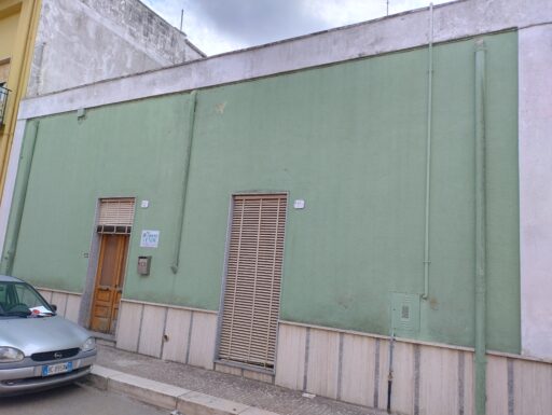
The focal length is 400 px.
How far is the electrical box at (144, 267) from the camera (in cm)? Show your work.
Edge pixels: (144, 256), (144, 276)
Physical span: about 35.4 cm
Span in the image = 276 - 256 = 20 px
Depth = focal length * physical span / span in the image = 400 * 35.4 / 20 = 708.0 cm
